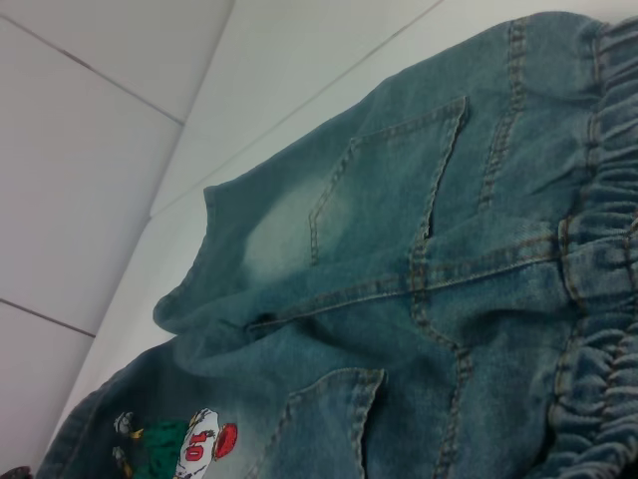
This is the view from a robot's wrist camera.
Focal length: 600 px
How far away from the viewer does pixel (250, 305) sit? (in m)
0.405
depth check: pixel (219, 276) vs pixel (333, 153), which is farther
pixel (219, 276)
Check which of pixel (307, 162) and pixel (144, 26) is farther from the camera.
pixel (144, 26)
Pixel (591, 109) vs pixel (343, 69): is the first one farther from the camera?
No
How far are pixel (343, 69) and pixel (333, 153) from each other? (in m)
0.140
